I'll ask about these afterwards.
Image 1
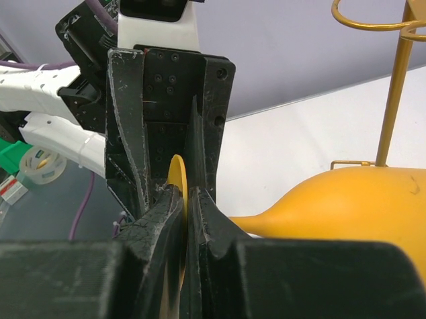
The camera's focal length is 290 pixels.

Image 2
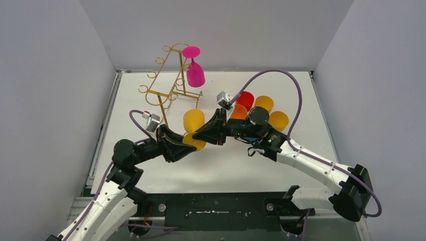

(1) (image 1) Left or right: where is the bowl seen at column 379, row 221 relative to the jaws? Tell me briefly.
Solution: Hmm, right.
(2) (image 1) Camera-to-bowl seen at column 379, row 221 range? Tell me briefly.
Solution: Roughly 5.9 inches from the viewpoint.
